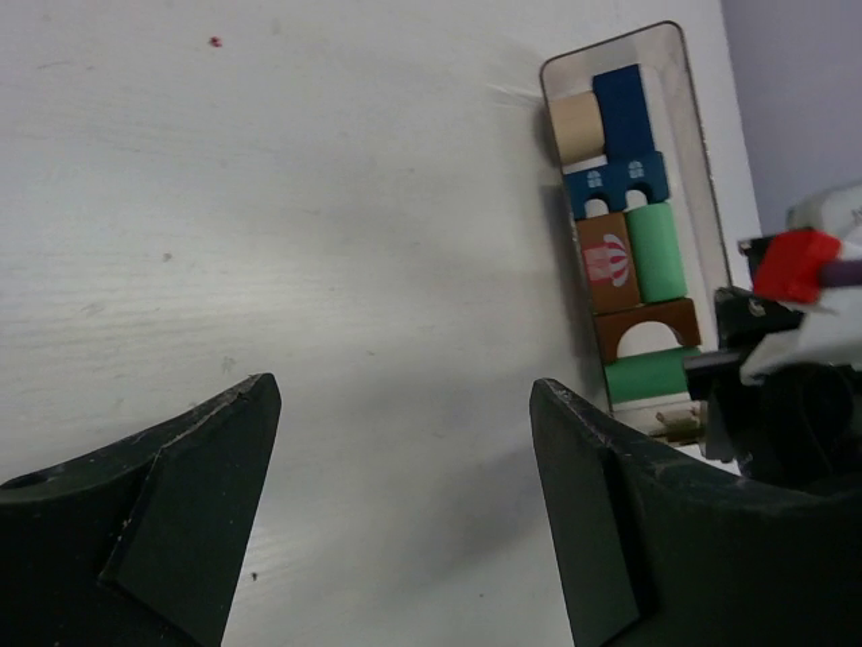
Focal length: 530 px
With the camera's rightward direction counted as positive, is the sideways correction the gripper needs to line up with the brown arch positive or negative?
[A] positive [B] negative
A
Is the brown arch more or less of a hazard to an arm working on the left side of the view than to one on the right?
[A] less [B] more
A
